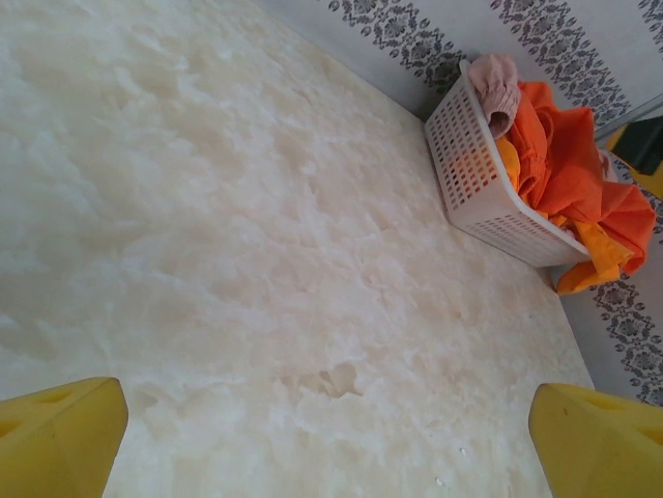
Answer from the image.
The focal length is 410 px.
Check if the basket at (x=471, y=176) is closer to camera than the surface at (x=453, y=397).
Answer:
No.
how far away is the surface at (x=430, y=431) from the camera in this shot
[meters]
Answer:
About 0.362 meters.
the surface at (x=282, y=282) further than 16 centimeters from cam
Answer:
Yes.
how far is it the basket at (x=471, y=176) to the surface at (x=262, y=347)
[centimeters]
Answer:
Roughly 37.9 centimeters.
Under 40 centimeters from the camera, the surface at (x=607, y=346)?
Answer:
No.
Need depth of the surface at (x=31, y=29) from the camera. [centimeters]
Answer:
The surface at (x=31, y=29) sits about 26.8 centimeters away.
